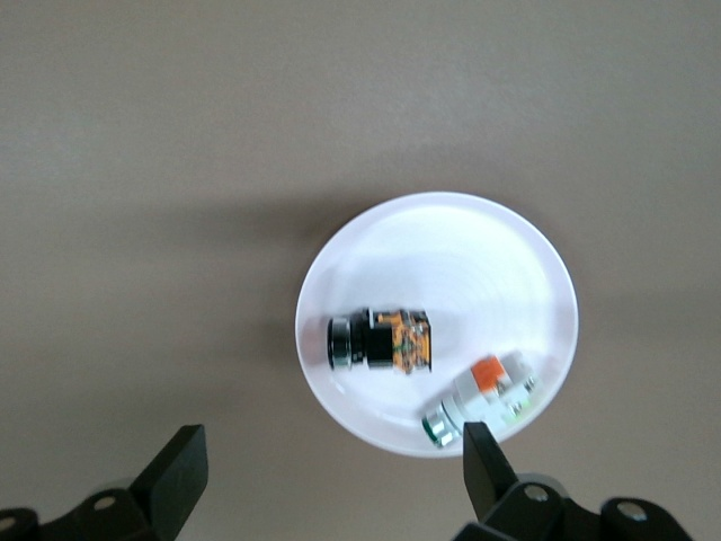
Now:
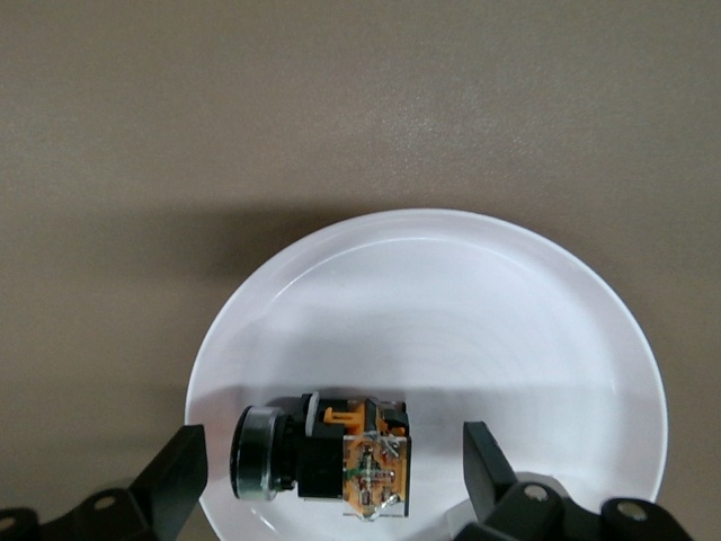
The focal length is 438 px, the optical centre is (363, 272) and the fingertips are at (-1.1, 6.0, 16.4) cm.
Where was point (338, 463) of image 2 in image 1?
[390, 343]
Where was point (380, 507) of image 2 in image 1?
[415, 366]
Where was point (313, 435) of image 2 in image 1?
[374, 328]
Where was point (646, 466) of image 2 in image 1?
[568, 333]
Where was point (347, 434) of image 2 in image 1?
[393, 326]
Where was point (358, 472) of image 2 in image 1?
[401, 347]
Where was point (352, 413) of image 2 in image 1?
[394, 316]
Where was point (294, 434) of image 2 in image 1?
[363, 327]
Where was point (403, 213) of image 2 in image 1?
[419, 196]
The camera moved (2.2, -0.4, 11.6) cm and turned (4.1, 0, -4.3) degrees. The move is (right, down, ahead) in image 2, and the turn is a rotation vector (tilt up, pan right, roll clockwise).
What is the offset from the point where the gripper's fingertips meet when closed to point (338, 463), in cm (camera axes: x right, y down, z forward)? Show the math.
Match in image 1: (390, 343)
Lens distortion: small
Corrected for the turn = (390, 343) rotated by (-4.1, 0, 4.3) degrees = (384, 377)
Shift in y = 377 - 463 = -86 px
Pixels from centre = 377 - 272 = 105 px
Depth = (focal length * move down - pixels from centre * move ahead) / shift = (438 * (-0.4) - 105 * 11.6) / (-86) = (-175.2 - 1218) / (-86) = -1393.2 / (-86) = 16.2 cm
Right of the camera = (x - centre x) * depth / focal length = (338 - 363) * 16.2 / 438 = -0.9 cm
Down from the camera = (y - centre y) * depth / focal length = (463 - 272) * 16.2 / 438 = 7.1 cm
Offset = (right, down, depth) - fingertips = (-0.9, 7.1, 16.2) - (-1.1, 6.0, 16.4) = (0.2, 1.1, -0.2) cm
Would closing now pinch that exact spot? maybe
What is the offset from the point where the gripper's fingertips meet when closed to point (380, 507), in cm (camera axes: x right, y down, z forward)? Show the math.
Match in image 1: (415, 366)
Lens distortion: small
Corrected for the turn = (415, 366) rotated by (-4.1, 0, 4.3) degrees = (407, 403)
Shift in y = 403 - 507 = -104 px
Pixels from centre = 403 - 272 = 131 px
Depth = (focal length * move down - pixels from centre * move ahead) / shift = (438 * (-0.4) - 131 * 11.6) / (-104) = (-175.2 - 1519.6) / (-104) = -1694.8 / (-104) = 16.3 cm
Right of the camera ≈ 0.6 cm
Down from the camera ≈ 8.9 cm
Offset = (right, down, depth) - fingertips = (0.6, 8.9, 16.3) - (-1.1, 6.0, 16.4) = (1.7, 2.9, -0.1) cm
Would closing now pinch that exact spot? no
